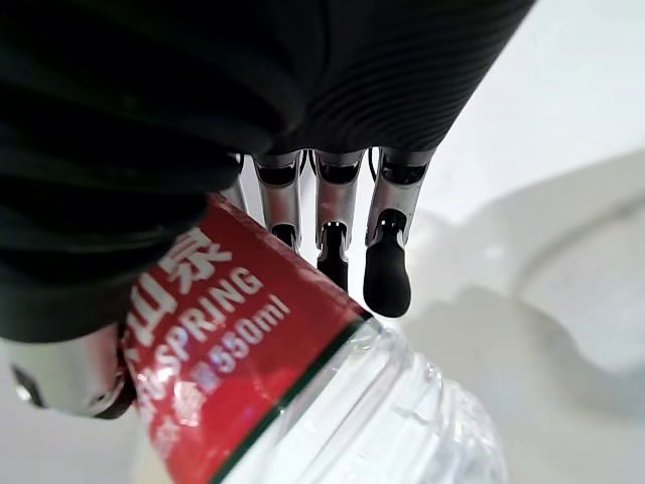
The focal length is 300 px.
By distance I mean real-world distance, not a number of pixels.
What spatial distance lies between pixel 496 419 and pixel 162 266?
14.9cm

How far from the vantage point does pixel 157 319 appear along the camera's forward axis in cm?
6.9

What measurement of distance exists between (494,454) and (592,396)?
0.072m

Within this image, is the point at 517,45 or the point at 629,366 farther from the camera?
the point at 517,45

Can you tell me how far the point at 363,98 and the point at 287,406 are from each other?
0.064m

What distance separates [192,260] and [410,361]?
5.7 cm

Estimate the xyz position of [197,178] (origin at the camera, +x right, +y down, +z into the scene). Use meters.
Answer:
(-0.019, -0.012, 0.049)

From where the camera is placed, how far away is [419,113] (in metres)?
0.065

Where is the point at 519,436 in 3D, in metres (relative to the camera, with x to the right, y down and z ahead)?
(0.086, 0.076, 0.125)

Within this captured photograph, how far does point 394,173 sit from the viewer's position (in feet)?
0.363

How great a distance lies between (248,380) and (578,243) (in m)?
0.132

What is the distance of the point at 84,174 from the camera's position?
41 millimetres

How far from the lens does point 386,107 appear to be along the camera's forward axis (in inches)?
2.45

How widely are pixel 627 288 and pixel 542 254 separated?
0.029 m

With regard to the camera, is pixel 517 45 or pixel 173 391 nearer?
pixel 173 391

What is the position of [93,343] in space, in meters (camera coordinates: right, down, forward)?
(-0.046, 0.019, 0.063)

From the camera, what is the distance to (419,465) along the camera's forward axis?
2.49 inches

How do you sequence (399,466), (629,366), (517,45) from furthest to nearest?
(517,45) > (629,366) > (399,466)

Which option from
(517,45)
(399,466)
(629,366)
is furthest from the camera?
(517,45)

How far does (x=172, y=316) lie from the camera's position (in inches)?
2.69

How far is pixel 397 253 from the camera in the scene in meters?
0.124

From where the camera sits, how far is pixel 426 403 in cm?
6.8
